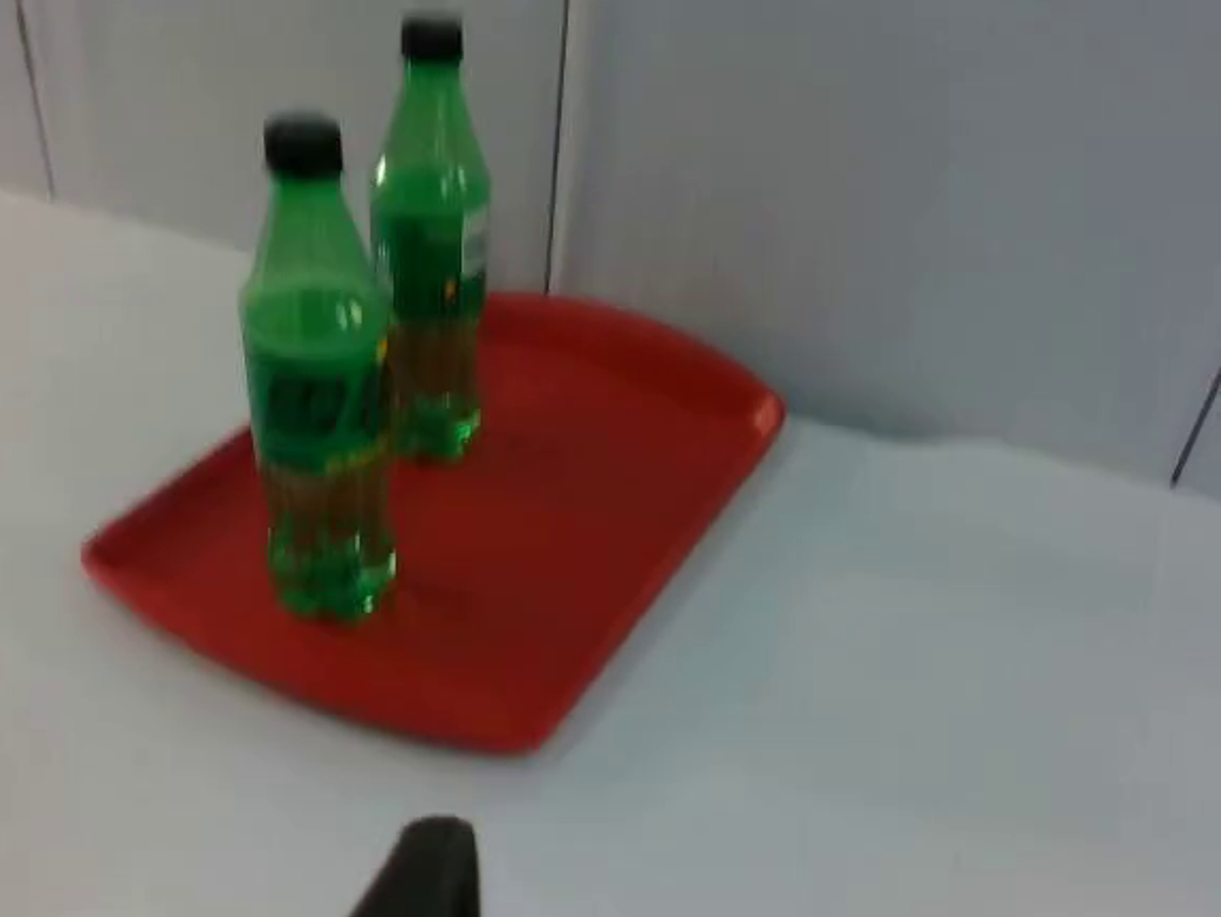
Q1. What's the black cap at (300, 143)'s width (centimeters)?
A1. 2.9 centimeters

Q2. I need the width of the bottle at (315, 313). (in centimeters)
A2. 5.6 centimeters

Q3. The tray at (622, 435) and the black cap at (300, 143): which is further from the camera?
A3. the tray

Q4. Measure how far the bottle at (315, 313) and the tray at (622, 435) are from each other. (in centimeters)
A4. 28.4 centimeters

